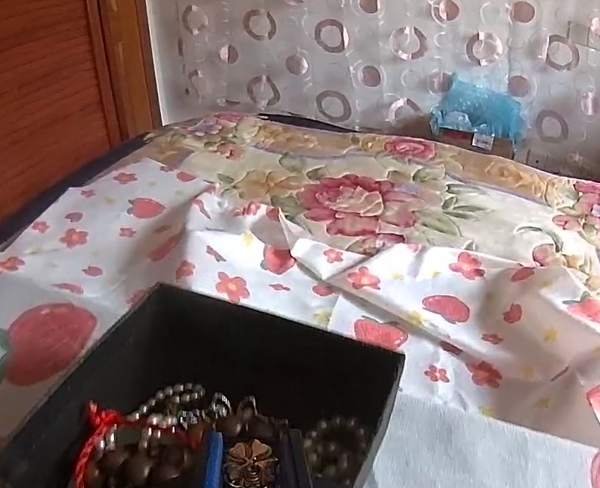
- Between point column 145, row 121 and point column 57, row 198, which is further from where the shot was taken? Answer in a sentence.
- My answer is point column 145, row 121.
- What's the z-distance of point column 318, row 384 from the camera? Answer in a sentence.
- It's roughly 200 millimeters from the lens.
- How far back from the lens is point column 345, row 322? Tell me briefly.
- 666 millimeters, roughly.
